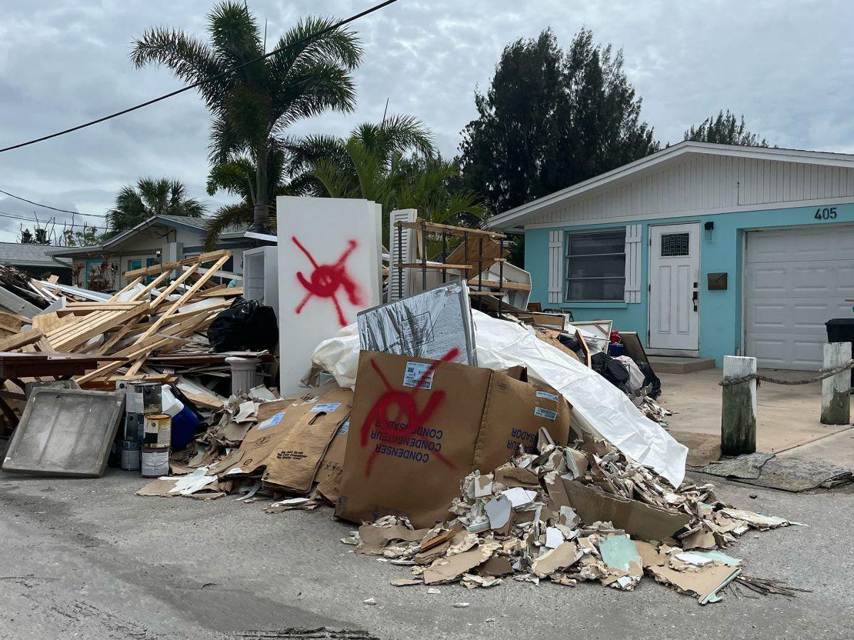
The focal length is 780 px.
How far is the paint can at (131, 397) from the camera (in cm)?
627.3
